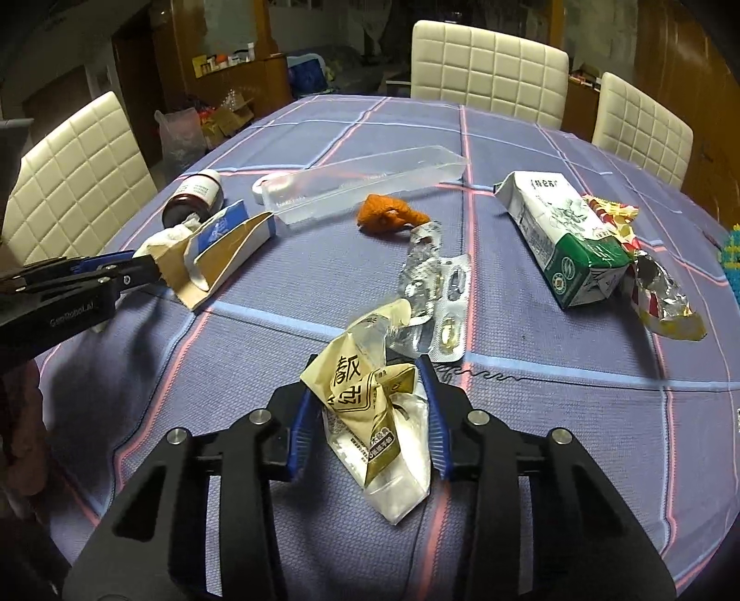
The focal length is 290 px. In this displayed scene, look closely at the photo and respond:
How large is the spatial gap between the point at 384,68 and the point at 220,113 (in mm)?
3578

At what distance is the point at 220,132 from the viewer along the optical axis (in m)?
1.78

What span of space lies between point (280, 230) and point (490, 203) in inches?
6.64

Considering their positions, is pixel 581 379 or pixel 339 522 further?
pixel 581 379

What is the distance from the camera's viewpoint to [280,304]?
0.506ft

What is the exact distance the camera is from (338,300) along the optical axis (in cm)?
15.5

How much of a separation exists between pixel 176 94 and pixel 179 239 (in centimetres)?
281.7

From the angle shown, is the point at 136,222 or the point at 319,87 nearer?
the point at 136,222

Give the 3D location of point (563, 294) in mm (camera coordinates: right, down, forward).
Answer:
(115, -1, 141)

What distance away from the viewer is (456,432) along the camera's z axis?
0.07 meters

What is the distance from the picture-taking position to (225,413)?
114 millimetres

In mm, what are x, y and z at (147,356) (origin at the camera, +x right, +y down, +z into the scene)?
(-134, 36, 131)

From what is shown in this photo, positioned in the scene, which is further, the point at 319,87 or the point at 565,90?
the point at 319,87

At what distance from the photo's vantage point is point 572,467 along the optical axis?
5.0 centimetres

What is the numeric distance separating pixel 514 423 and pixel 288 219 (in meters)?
0.20

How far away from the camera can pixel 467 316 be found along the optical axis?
0.479ft

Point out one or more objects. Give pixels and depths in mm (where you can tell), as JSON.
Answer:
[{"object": "clear plastic tray", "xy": [365, 185]}, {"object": "silver blister pack", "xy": [434, 295], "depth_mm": 122}, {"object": "crumpled foil snack wrapper", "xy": [656, 291]}, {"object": "purple checked tablecloth", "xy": [231, 370], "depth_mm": 128}, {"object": "white-and-green milk carton", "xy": [564, 240], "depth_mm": 133}]

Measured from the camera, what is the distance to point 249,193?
0.769 ft
